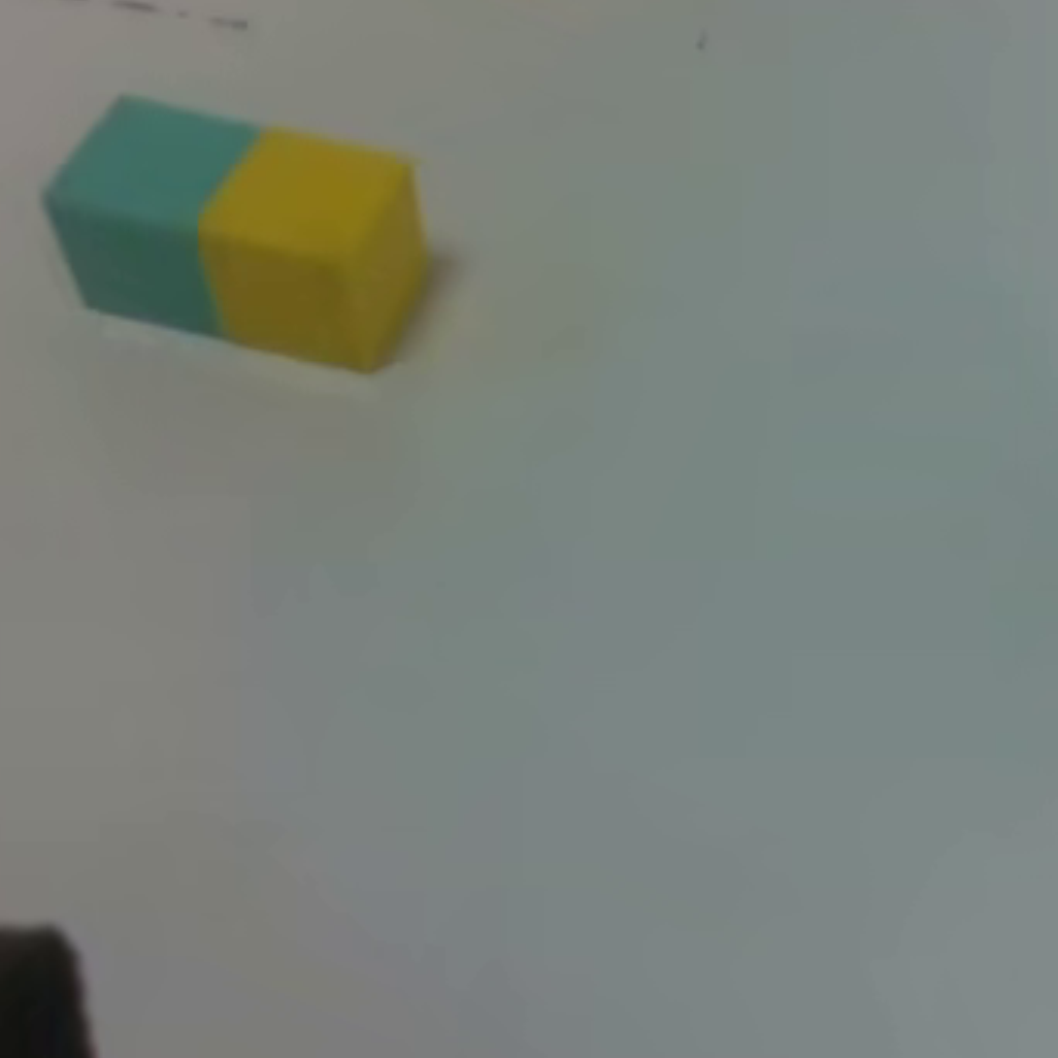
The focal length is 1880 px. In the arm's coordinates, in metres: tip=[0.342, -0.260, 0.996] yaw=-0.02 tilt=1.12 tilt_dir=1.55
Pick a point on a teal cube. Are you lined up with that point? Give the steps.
Teal cube: at (134, 187)
Going straight down, the gripper lands: below the image
Error right in the image ≈ -0.150 m
Error up in the image ≈ 0.305 m
Image right, in the arm's axes = (cos(yaw), sin(yaw)) = (cos(-0.02), sin(-0.02)) = (1.000, -0.020)
Image up, in the arm's axes = (-sin(yaw), cos(yaw)) = (0.020, 1.000)
Move = error right × image right + error up × image up = -0.150 × (1.000, -0.020) + 0.305 × (0.020, 1.000) = (-0.144, 0.308) m
Target = tip + move = (0.342, -0.260) + (-0.144, 0.308) = (0.198, 0.048) m
Length of the move = √((-0.144)² + 0.308²) = 0.340 m
Lined up (within 0.02 m)? 0.340 ≥ 0.02, so no
